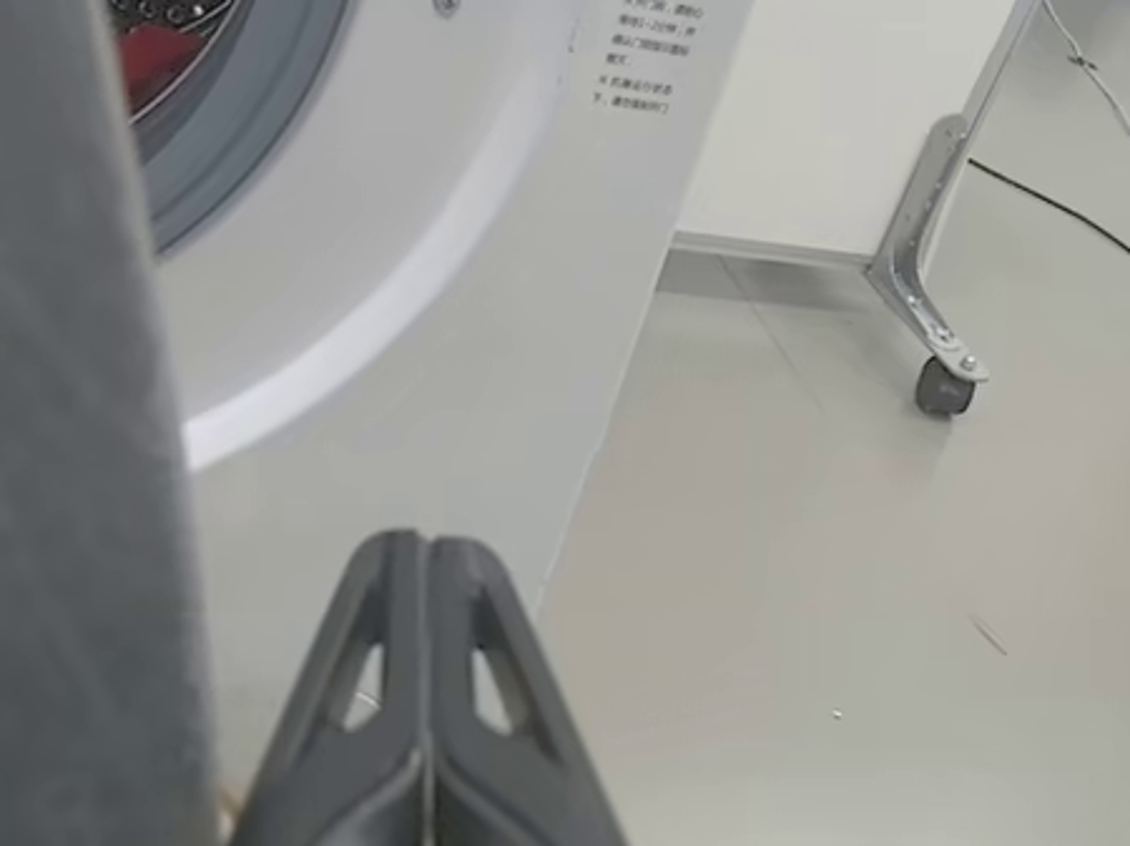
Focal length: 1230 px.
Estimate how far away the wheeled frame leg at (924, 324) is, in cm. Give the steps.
Real size ≈ 24.1 cm
Edge pixels: (914, 167), (931, 412)
Apparent size = √((931 - 914)² + (412 - 167)²) = 246 px
Distance from the camera = focal length × real size / apparent size = 1230 × 24.1 / 246 = 120.5 cm
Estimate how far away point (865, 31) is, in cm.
105.9
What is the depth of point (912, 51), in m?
1.083
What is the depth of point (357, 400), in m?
0.451
